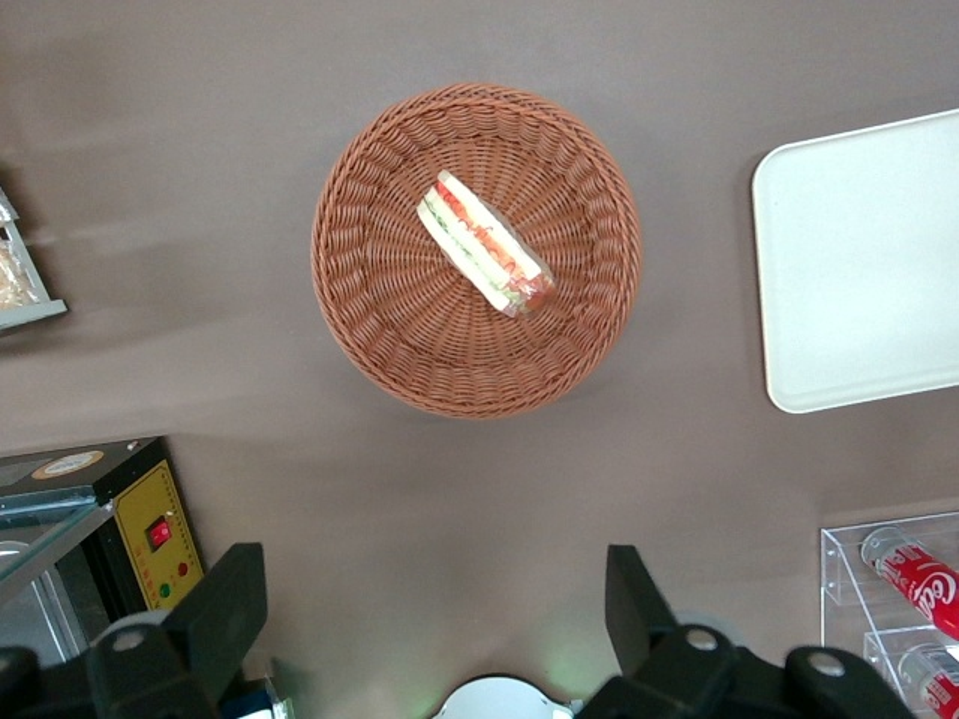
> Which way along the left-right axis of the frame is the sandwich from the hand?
Right
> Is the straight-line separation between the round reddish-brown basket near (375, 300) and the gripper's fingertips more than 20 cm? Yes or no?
Yes
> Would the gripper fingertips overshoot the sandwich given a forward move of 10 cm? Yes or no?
No
